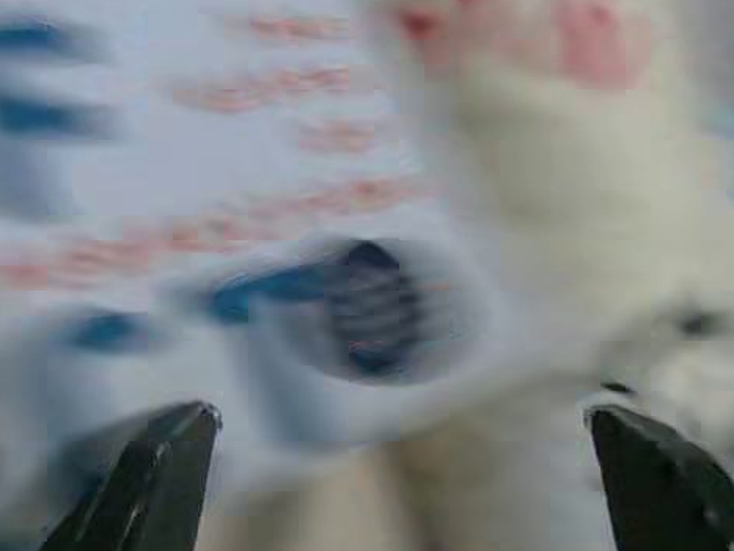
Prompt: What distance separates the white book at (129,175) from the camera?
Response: The camera is 132 mm from the white book at (129,175).

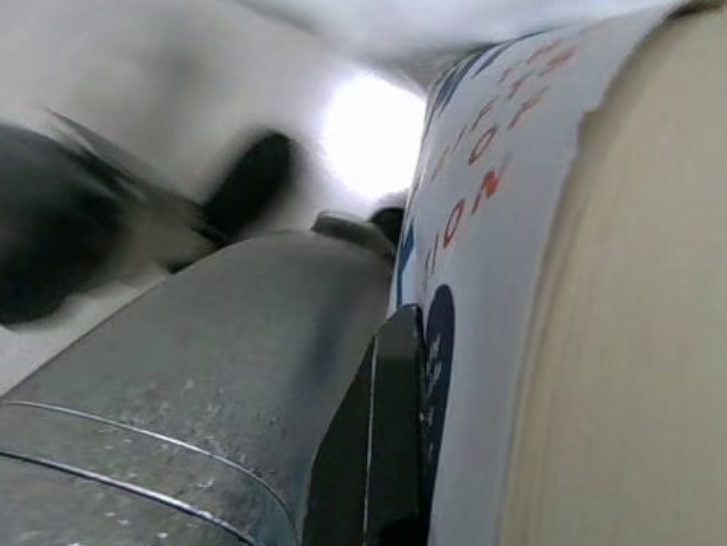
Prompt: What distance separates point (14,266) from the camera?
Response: The camera is 334 mm from point (14,266).

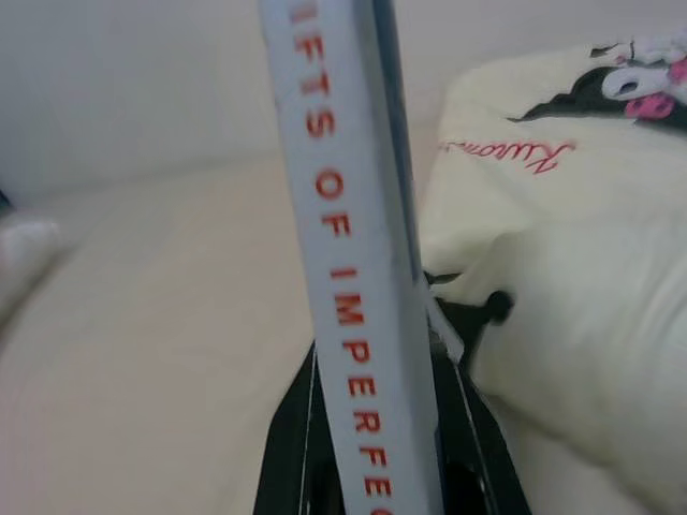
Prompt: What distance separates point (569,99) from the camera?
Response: The camera is 514 mm from point (569,99).

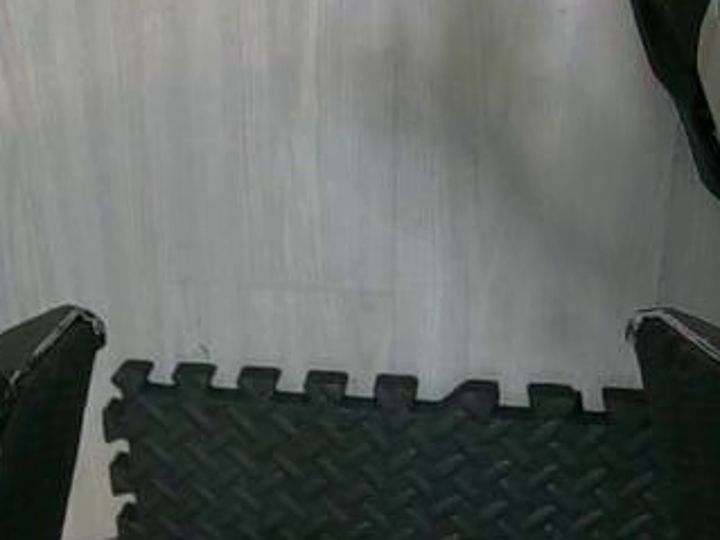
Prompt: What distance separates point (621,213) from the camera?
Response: The camera is 641 mm from point (621,213).

